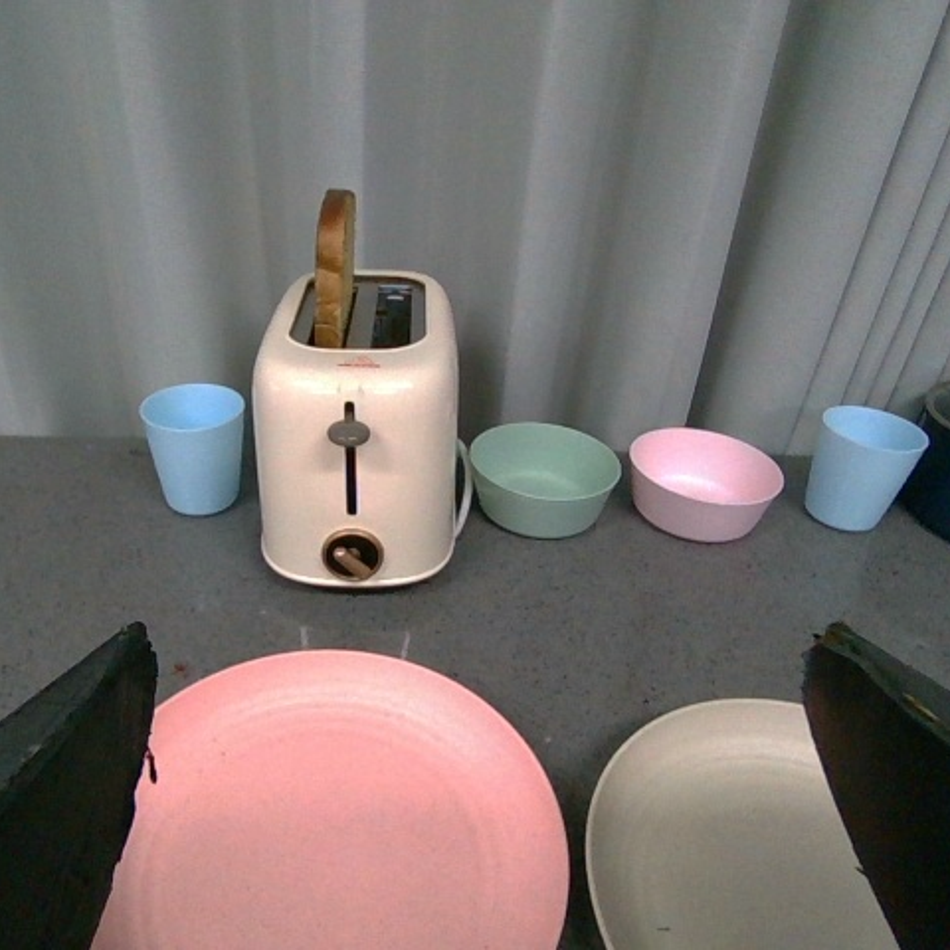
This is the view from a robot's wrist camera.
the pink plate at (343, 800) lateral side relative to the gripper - left
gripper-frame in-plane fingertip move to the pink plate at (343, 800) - 4.2 centimetres left and 27.3 centimetres down
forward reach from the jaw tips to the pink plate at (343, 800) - 19.3 centimetres
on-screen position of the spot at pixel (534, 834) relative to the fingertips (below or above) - below
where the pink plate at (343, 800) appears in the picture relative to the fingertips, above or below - below
